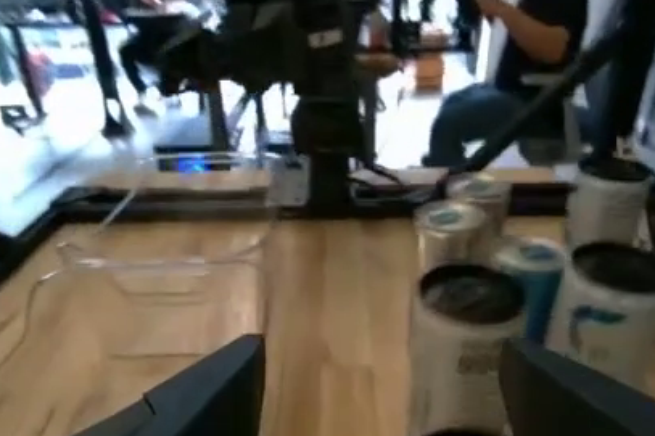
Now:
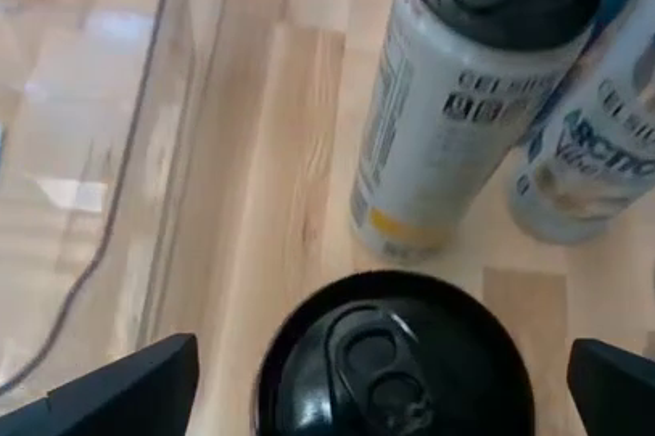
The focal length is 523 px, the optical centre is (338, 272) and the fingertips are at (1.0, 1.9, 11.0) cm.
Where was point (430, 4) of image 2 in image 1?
[437, 307]
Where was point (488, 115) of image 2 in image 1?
[484, 366]
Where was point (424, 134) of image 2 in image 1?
[448, 386]
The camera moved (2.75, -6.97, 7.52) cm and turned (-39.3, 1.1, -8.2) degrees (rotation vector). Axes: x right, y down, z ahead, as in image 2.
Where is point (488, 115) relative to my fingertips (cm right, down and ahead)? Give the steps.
Match in image 1: (484, 366)
Lens distortion: small
With the camera's turn undone = (484, 366) rotated by (39.3, -1.1, 8.2) degrees = (500, 6)
Disparity in y = 6 - 115 = -109 px
Pixels from centre = 6 - 272 = -266 px
Depth = (focal length * move down - pixels from centre * move ahead) / disparity = (523 * (-6.97) - (-266) * 7.52) / (-109) = (-3645.31 - (-2000.32)) / (-109) = -1644.99 / (-109) = 15.1 cm
Right of the camera = (x - centre x) * depth / focal length = (488 - 338) * 15.1 / 523 = 4.3 cm
Down from the camera = (y - centre y) * depth / focal length = (115 - 272) * 15.1 / 523 = -4.5 cm
From the fingertips = (right, down, depth) - fingertips = (4.3, -4.5, 15.1) - (1.0, 1.9, 11.0) = (3.3, -6.4, 4.1) cm
Between the fingers? no
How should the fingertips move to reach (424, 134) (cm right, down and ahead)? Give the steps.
Match in image 1: (448, 386)
Lens distortion: small
With the camera's turn undone = (448, 386) rotated by (39.3, -1.1, 8.2) degrees = (455, 24)
Disparity in y = 24 - 134 = -110 px
Pixels from centre = 24 - 272 = -248 px
Depth = (focal length * move down - pixels from centre * move ahead) / disparity = (523 * (-6.97) - (-248) * 7.52) / (-110) = (-3645.31 - (-1864.96)) / (-110) = -1780.35 / (-110) = 16.2 cm
Right of the camera = (x - centre x) * depth / focal length = (424 - 338) * 16.2 / 523 = 2.7 cm
Down from the camera = (y - centre y) * depth / focal length = (134 - 272) * 16.2 / 523 = -4.3 cm
From the fingertips = (right, down, depth) - fingertips = (2.7, -4.3, 16.2) - (1.0, 1.9, 11.0) = (1.7, -6.2, 5.2) cm
Between the fingers? no
